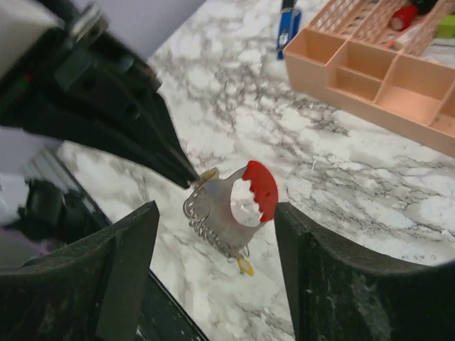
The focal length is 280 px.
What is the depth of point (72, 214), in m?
0.503
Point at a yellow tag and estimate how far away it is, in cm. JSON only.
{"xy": [244, 264], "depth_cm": 41.7}
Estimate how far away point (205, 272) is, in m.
0.431
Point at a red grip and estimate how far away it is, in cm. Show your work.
Location: (264, 188)
Edges: (254, 193), (275, 184)
Apparent span = sqrt((275 - 254)**2 + (193 - 184)**2) = 23 px
Actual span ~ 2.4 cm
Distance from the camera = focal length * actual span / apparent span = 280 * 2.4 / 23 = 29.2 cm
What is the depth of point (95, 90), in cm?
14.7
